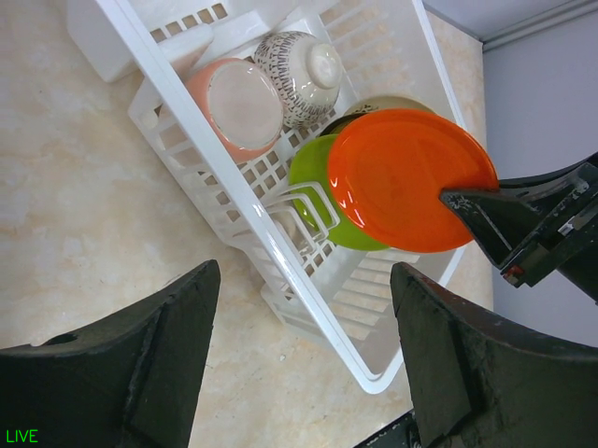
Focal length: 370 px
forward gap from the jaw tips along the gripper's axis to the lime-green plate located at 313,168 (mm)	224
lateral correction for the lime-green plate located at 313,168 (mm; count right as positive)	7
